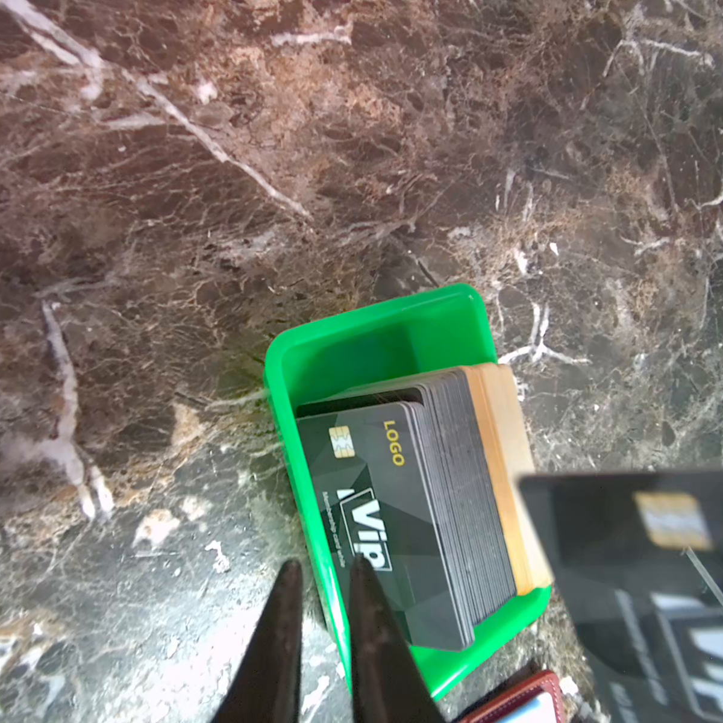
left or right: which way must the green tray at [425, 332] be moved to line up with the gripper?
Left.
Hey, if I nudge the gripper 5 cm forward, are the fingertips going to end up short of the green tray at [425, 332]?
Yes.
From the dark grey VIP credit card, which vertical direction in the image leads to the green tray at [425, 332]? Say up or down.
Up.
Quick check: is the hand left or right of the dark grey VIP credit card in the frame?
Left.
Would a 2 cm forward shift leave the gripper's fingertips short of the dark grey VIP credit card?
Yes.
